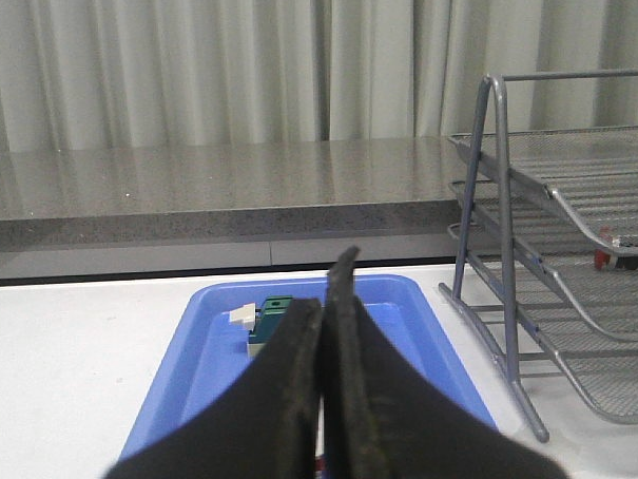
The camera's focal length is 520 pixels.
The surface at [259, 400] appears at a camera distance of 3.0 inches.
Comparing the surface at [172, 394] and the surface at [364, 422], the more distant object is the surface at [172, 394].
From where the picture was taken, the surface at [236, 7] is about 45.1 inches away.
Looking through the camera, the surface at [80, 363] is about 21.1 inches away.
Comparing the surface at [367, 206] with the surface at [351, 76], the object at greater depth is the surface at [351, 76].
